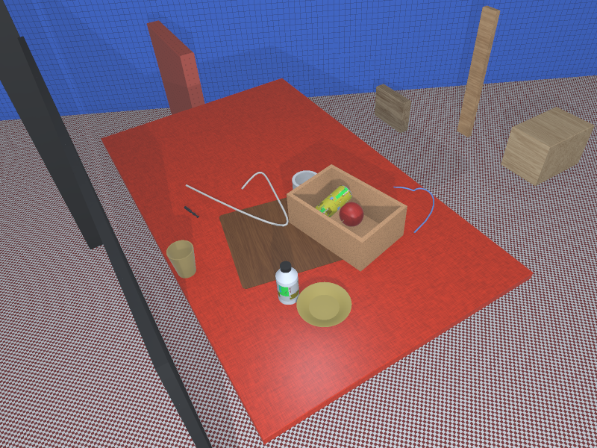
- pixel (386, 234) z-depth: 1.36 m
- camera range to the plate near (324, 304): 1.28 m
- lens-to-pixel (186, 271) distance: 1.35 m
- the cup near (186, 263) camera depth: 1.33 m
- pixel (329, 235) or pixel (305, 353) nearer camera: Pixel (305, 353)
